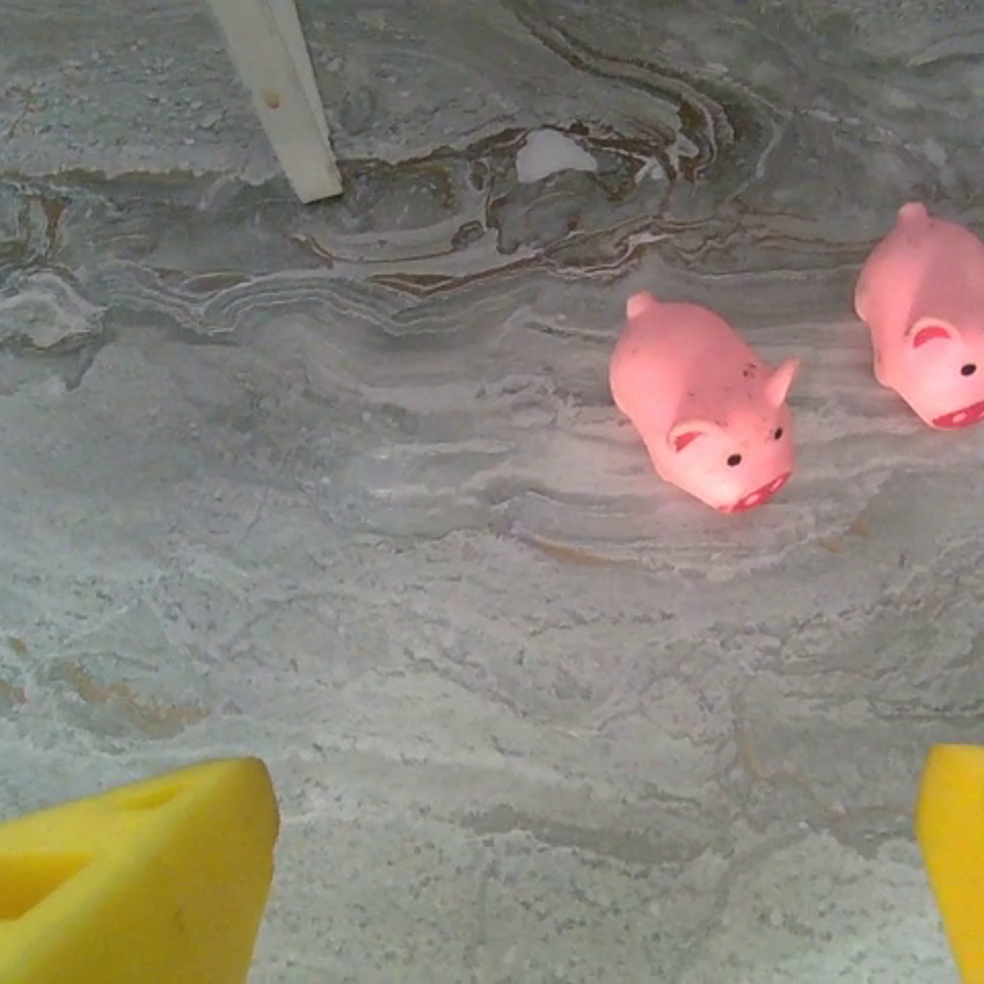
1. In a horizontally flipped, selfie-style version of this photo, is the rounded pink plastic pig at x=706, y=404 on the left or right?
left
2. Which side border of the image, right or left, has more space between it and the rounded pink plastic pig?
left
